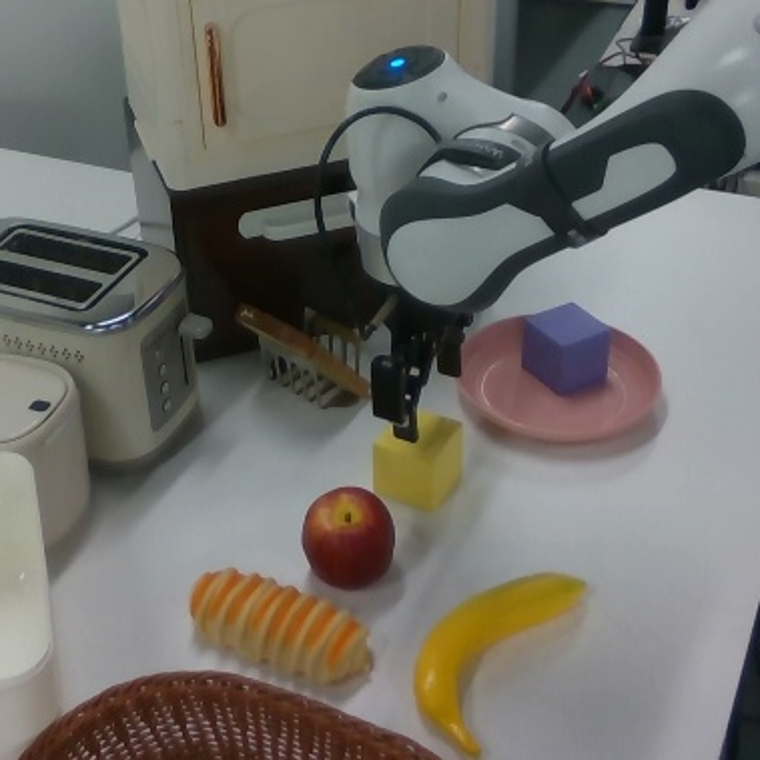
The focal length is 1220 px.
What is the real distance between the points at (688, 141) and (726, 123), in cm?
2.2
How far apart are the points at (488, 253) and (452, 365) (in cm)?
34.7
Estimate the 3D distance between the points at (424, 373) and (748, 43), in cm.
43.1
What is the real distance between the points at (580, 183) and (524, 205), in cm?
4.0
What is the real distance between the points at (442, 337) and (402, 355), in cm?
6.5
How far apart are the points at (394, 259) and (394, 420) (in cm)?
23.5
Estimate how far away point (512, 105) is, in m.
0.87
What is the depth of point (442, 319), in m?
0.99
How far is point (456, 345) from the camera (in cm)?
110.1
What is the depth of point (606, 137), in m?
0.71
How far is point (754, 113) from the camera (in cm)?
67.5
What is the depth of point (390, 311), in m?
1.00
